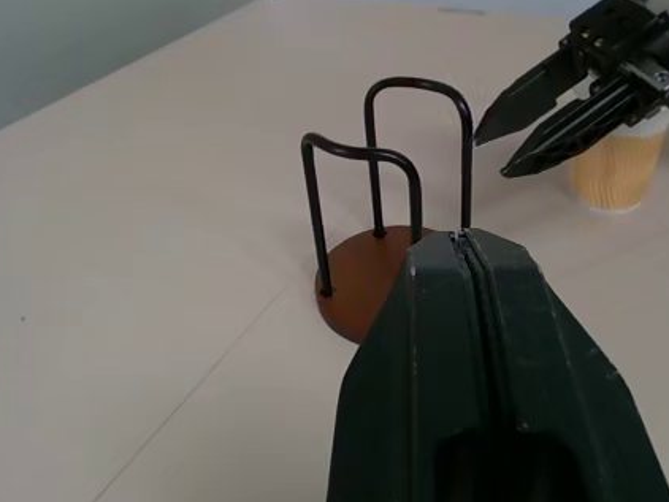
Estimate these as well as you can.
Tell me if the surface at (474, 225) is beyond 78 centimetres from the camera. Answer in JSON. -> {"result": false}
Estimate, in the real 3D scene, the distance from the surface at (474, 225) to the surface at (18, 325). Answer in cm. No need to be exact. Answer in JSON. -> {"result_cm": 30}
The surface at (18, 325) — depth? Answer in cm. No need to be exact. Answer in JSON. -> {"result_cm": 41}
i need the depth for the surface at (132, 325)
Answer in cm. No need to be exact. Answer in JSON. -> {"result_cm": 39}
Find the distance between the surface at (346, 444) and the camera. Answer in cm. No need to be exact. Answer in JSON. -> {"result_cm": 6}
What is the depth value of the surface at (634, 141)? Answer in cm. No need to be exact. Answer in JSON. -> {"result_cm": 38}
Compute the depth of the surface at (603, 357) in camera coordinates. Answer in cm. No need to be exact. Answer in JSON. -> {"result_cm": 7}
